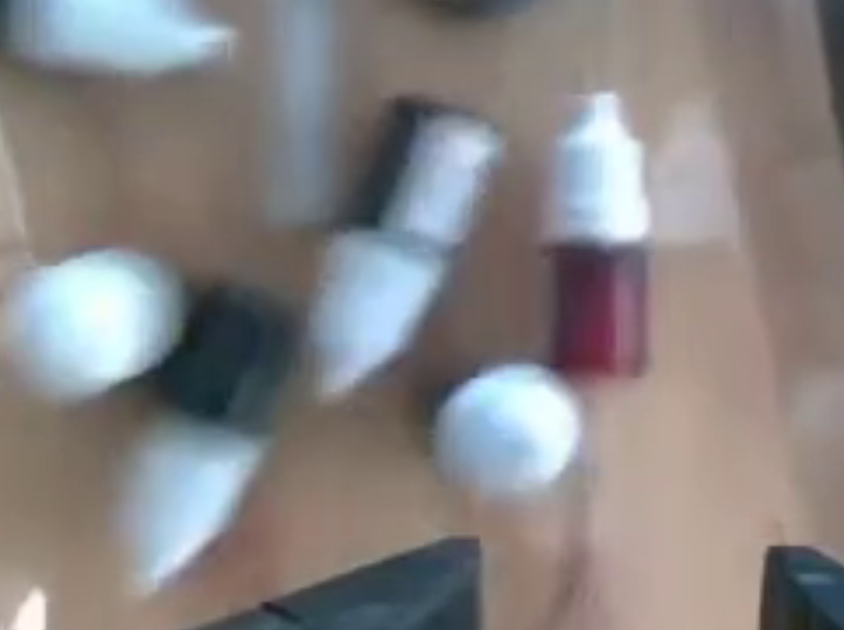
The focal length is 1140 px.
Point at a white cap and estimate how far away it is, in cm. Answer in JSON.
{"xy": [99, 306], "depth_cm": 15.4}
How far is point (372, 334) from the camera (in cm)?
18.5
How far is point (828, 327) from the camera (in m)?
0.219
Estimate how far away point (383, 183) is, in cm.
18.1
